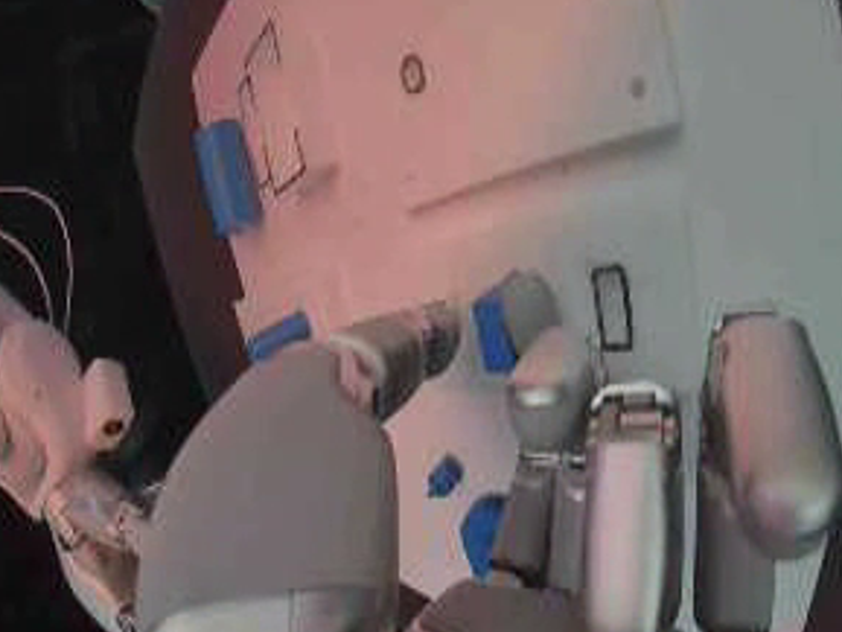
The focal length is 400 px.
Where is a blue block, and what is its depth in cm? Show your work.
Pixel: (222, 158)
Opposite edges: (215, 122), (241, 227)
Apparent span = √((241 - 215)² + (227 - 122)²) = 108 px
Actual span ≈ 6.4 cm
Depth = focal length · actual span / apparent span = 400 · 6.4 / 108 = 23.7 cm
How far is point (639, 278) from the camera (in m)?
0.12
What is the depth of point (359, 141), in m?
0.18
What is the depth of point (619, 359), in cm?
13.3
